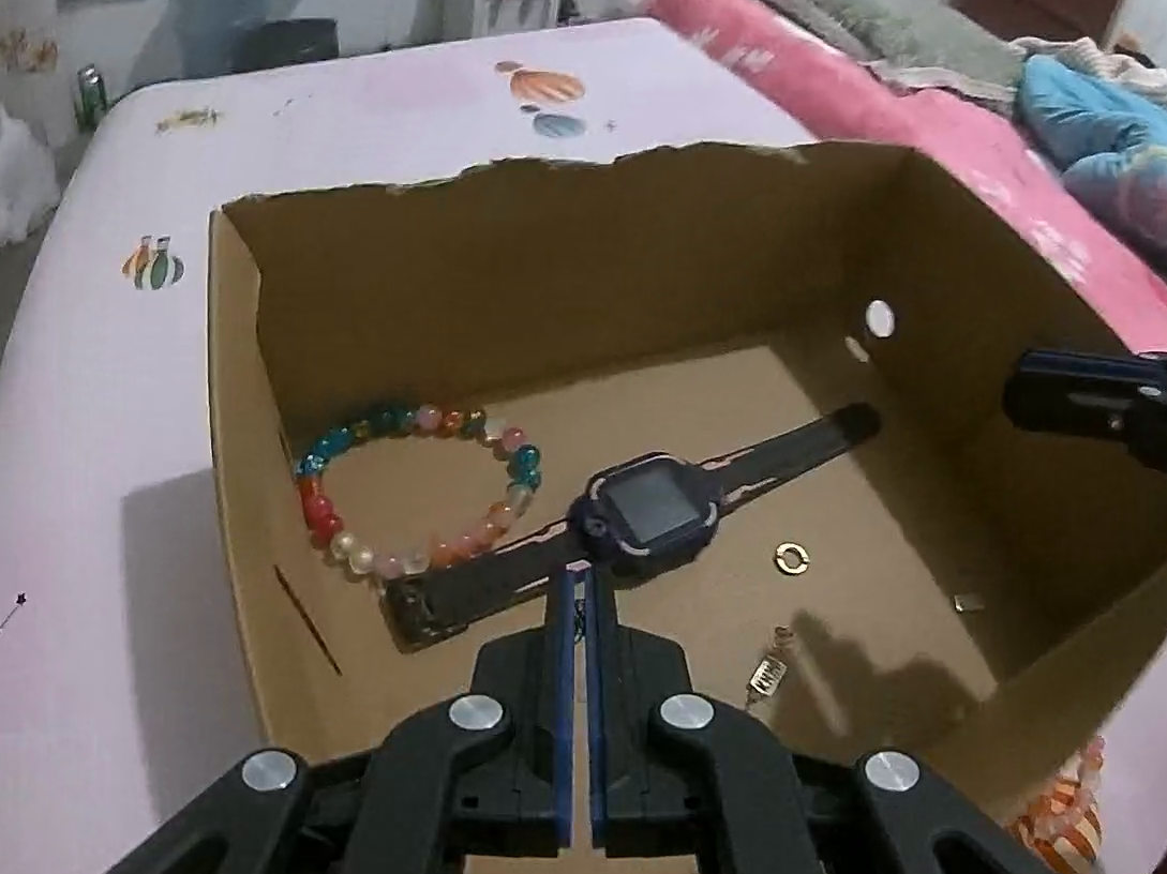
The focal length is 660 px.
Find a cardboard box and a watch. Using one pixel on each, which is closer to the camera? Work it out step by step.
Cardboard box: pixel (678, 300), depth ≈ 28.3 cm
Watch: pixel (642, 517), depth ≈ 23.7 cm
Depths: 23.7 < 28.3
Closer: watch
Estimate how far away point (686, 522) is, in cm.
23.8
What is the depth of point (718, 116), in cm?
48.8
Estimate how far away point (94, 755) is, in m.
0.157
